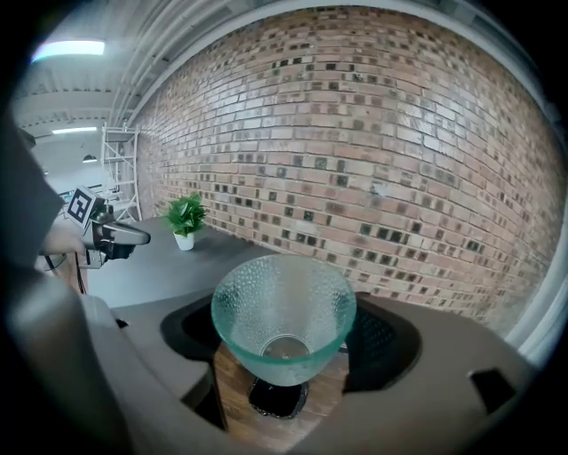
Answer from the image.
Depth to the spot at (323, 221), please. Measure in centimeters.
around 59.3 centimeters
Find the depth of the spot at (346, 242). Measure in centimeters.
around 57.4 centimeters
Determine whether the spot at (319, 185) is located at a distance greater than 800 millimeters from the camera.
no
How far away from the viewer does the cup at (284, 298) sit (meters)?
around 0.087 meters
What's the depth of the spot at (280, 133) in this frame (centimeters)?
around 55.7 centimeters
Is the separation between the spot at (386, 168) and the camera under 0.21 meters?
no
